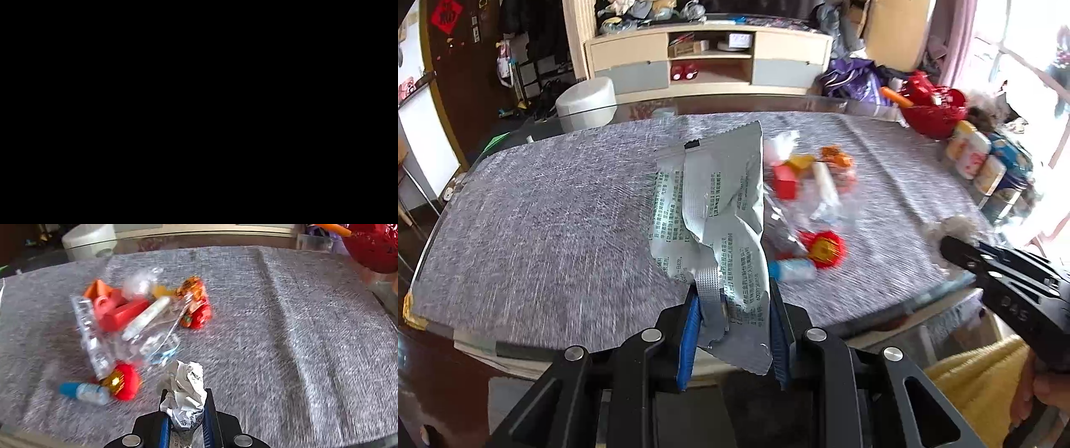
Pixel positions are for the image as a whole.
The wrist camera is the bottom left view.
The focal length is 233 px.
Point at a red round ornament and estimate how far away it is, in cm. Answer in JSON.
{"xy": [128, 380], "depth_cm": 21.7}
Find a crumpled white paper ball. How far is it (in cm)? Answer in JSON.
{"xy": [184, 387], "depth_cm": 10.0}
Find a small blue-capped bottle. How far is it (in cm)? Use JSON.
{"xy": [82, 390], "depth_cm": 22.0}
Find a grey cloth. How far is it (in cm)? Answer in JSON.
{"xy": [297, 326], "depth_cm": 27.5}
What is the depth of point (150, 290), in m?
0.308
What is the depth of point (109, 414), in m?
0.218
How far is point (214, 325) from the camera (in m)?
0.292
